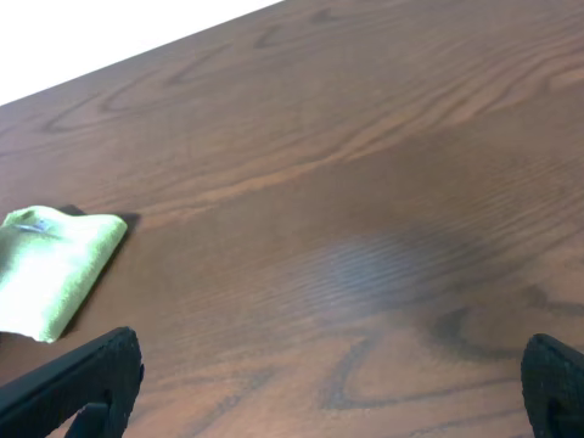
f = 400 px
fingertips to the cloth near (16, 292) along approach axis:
22 cm
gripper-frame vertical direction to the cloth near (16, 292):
down
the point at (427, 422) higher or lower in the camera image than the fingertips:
lower
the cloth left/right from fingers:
29 cm left
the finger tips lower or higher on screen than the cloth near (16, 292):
lower
